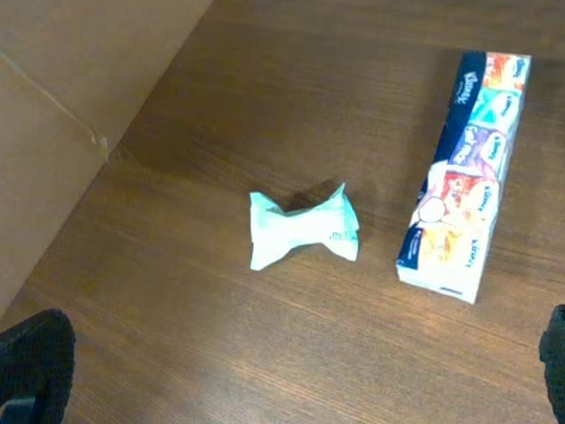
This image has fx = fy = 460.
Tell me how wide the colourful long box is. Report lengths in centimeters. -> 6.7 cm
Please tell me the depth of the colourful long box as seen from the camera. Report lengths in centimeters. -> 42.4 cm
